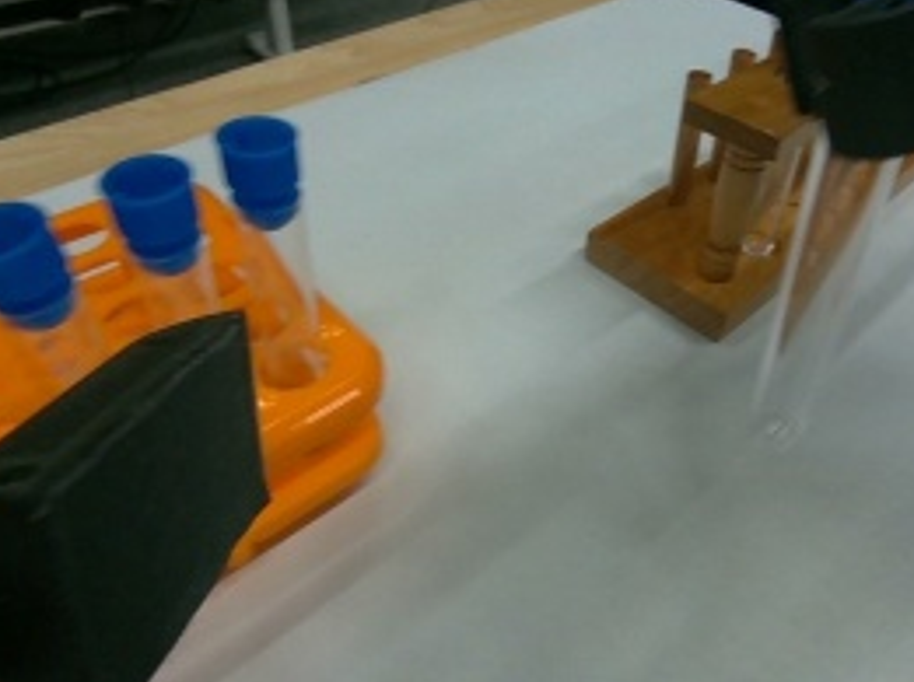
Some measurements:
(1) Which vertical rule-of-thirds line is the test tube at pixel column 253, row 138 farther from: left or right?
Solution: Right.
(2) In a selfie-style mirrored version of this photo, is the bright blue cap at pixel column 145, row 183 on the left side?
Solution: No.
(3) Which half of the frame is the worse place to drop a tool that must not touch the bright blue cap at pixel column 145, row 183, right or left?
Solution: Left.
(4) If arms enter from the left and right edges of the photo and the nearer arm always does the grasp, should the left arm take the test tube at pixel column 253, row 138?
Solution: Yes.
